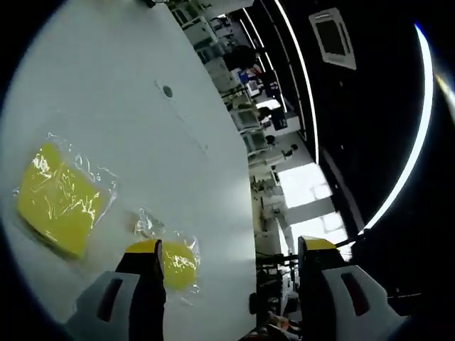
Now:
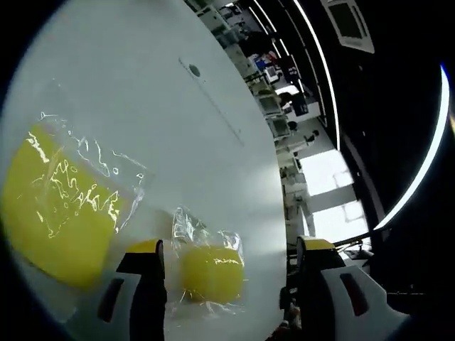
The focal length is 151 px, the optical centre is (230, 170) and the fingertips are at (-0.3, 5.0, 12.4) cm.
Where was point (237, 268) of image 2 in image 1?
[190, 266]
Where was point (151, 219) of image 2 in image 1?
[120, 216]
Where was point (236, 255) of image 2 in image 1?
[190, 254]
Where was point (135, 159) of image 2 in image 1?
[112, 172]
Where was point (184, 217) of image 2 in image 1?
[145, 216]
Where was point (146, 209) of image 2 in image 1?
[118, 209]
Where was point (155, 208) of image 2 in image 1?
[125, 209]
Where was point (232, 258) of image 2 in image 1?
[186, 256]
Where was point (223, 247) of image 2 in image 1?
[177, 245]
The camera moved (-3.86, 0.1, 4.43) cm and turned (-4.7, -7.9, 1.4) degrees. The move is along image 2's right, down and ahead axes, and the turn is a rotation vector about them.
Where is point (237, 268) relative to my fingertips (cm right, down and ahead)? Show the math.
Same point in image 1: (190, 266)
Lens distortion: too large to triangulate
Estimated depth ≈ 16.1 cm
Right of the camera ≈ 0.8 cm
Down from the camera ≈ 12.3 cm
From the fingertips = (right, down, depth) - fingertips = (0.8, 12.3, 16.1) - (-0.3, 5.0, 12.4) = (1.1, 7.3, 3.7) cm
Would the fingertips close on that exact spot? no
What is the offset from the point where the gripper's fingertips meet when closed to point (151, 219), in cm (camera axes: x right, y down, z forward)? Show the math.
Same point in image 1: (120, 216)
Lens distortion: too large to triangulate
Estimated depth ≈ 13.0 cm
Right of the camera ≈ -8.0 cm
Down from the camera ≈ 4.9 cm
From the fingertips = (right, down, depth) - fingertips = (-8.0, 4.9, 13.0) - (-0.3, 5.0, 12.4) = (-7.7, -0.1, 0.6) cm
Would the fingertips close on that exact spot? no
